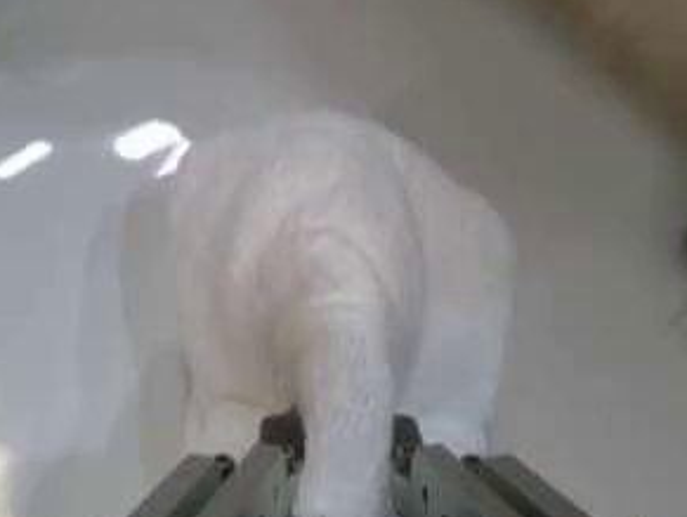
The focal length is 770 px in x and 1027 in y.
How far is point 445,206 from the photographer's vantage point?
266 millimetres

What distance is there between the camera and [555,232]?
0.921 feet

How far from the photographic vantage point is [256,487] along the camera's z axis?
16.9cm

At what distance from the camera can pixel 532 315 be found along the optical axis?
28.3cm

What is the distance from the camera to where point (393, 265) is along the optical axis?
0.769ft

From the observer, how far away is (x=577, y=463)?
0.279 meters

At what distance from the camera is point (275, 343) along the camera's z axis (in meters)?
0.223

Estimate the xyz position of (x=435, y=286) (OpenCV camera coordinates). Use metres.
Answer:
(0.030, 0.006, 0.257)

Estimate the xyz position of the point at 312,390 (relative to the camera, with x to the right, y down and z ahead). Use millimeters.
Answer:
(-9, 26, 202)

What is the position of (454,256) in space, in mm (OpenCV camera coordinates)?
(37, -1, 263)

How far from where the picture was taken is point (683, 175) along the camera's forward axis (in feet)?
0.853

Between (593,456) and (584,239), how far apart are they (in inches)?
2.28

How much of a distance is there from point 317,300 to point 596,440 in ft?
0.405

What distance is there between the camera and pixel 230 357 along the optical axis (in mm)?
233
